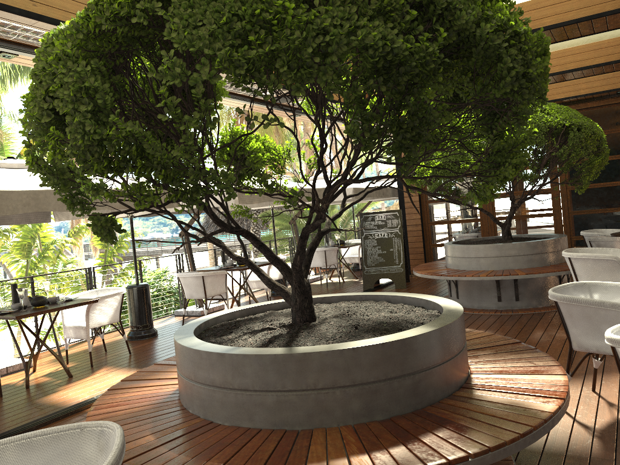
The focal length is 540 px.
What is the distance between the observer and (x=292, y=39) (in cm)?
165

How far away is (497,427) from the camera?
2.12 metres

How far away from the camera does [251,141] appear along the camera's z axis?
4.08m

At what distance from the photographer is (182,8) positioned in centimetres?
177

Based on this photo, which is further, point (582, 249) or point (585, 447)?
point (582, 249)

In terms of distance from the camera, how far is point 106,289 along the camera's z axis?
21.4 feet

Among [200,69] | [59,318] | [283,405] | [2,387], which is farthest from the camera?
[59,318]

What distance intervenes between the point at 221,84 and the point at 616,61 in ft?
17.9

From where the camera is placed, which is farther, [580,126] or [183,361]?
[580,126]

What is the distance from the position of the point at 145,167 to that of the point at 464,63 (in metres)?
1.35

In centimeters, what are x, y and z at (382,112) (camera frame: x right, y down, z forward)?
(24, -36, 176)

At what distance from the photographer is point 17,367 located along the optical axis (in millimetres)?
5974

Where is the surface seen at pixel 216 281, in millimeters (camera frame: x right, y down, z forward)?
(-1337, 843, 7675)

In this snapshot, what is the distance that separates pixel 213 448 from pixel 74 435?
1.81 feet

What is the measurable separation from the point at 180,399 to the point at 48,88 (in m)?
1.67

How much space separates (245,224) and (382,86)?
991 inches

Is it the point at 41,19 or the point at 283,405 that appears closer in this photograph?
the point at 283,405

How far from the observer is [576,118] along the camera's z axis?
639 centimetres

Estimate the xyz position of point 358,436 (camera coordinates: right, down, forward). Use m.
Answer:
(0.20, 0.87, 2.19)

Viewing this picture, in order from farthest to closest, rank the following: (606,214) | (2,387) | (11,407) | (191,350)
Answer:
(606,214) → (2,387) → (11,407) → (191,350)

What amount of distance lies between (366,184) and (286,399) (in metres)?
8.76

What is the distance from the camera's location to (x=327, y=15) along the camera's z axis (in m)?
1.64

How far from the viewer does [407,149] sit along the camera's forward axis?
1840mm
